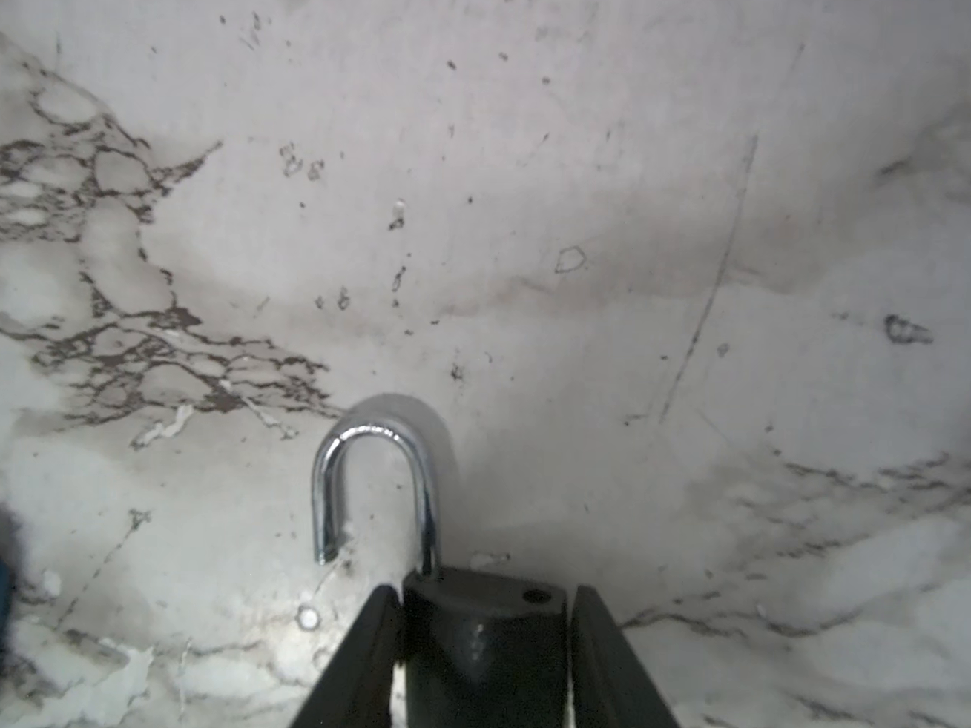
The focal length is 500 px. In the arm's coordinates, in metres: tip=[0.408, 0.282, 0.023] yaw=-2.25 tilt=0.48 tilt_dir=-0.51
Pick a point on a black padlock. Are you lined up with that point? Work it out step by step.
Black padlock: at (484, 683)
Spot straight below the gripper: (487, 617)
Gap right in the picture ≈ 0.000 m
Gap up in the picture ≈ -0.006 m
Picture right, in the arm's axes = (cos(yaw), sin(yaw)) = (cos(-2.25), sin(-2.25)) = (-0.628, -0.778)
Picture up, in the arm's axes = (-sin(yaw), cos(yaw)) = (0.778, -0.628)
Move = gap right × picture right + gap up × picture up = 0.000 × (-0.628, -0.778) + (-0.006) × (0.778, -0.628) = (-0.005, 0.004) m
New position = tip + move = (0.408, 0.282) + (-0.005, 0.004) = (0.403, 0.286) m
Length of the move = √((-0.005)² + 0.004²) = 0.006 m
Lined up (within 0.02 m)? 0.006 < 0.02, so yes
